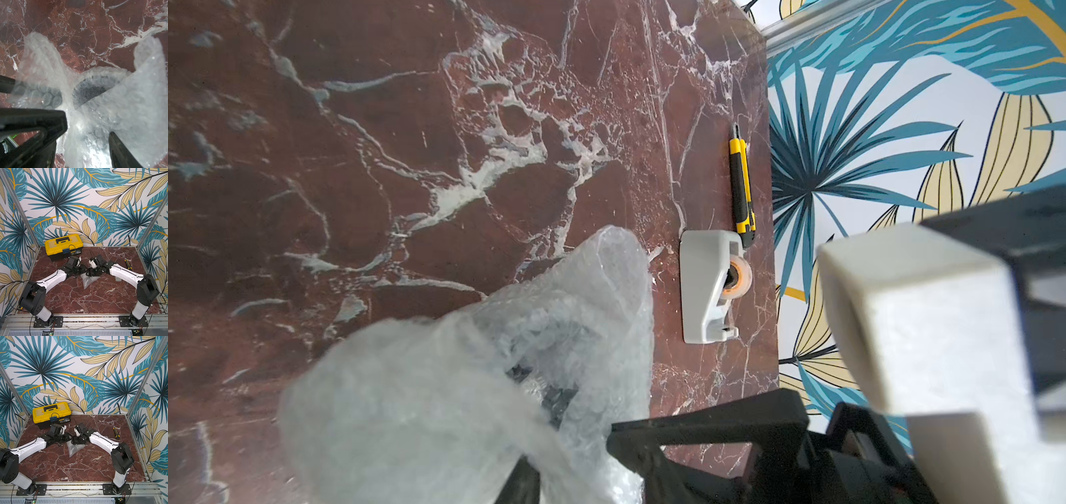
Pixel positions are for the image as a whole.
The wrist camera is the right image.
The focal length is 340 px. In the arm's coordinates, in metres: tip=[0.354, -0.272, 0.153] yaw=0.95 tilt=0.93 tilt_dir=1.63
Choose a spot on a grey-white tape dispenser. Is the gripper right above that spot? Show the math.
Grey-white tape dispenser: at (707, 288)
Going straight down, the gripper lands at: (419, 378)
Error right in the image ~ 0.273 m
Error up in the image ~ 0.048 m
Image right, in the arm's axes = (cos(yaw), sin(yaw)) = (cos(0.95), sin(0.95)) = (0.582, 0.813)
Image up, in the arm's axes = (-sin(yaw), cos(yaw)) = (-0.813, 0.582)
Move = error right * image right + error up * image up = 0.273 * (0.582, 0.813) + 0.048 * (-0.813, 0.582) = (0.120, 0.250) m
New position = tip + move = (0.354, -0.272) + (0.120, 0.250) = (0.474, -0.022) m
Length of the move = sqrt(0.120**2 + 0.250**2) = 0.277 m
Lined up (within 0.02 m)? 0.277 >= 0.02, so no
